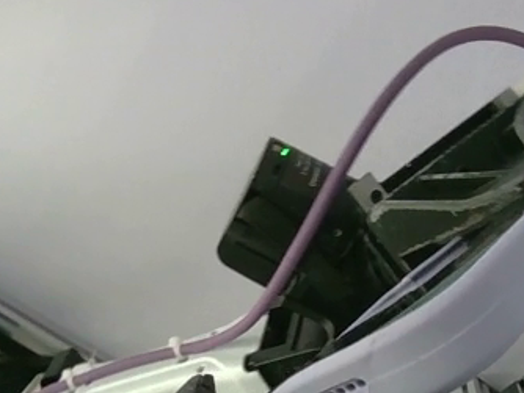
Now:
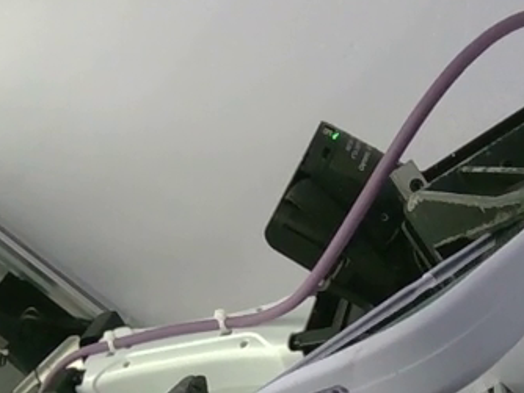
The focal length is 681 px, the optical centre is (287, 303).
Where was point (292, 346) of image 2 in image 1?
[247, 367]
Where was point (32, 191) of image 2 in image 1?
out of view
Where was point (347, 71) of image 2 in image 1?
[284, 83]
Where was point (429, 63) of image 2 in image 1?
[363, 67]
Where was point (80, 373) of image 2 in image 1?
out of view
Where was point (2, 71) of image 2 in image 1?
out of view
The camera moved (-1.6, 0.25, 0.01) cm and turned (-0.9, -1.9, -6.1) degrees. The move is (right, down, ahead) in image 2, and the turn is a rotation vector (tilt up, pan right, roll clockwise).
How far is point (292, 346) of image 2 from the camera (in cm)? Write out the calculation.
Same point in image 1: (247, 367)
Lens distortion: small
Corrected for the turn = (247, 367) rotated by (0.9, 1.9, 6.1) degrees = (264, 353)
Disparity in x = 264 − 292 = -28 px
Pixels from centre = 264 − 287 = -23 px
Depth = (focal length × move right − pixels from centre × move ahead) ÷ disparity = (681 × (-1.6) − (-23) × 0.01) ÷ (-28) = (-1089.6 − (-0.23)) ÷ (-28) = -1089.37 ÷ (-28) = 38.9 cm
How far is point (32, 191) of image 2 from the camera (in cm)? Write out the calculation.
Same point in image 1: out of view, so can't triangulate
Estimated depth ≈ 79.2 cm
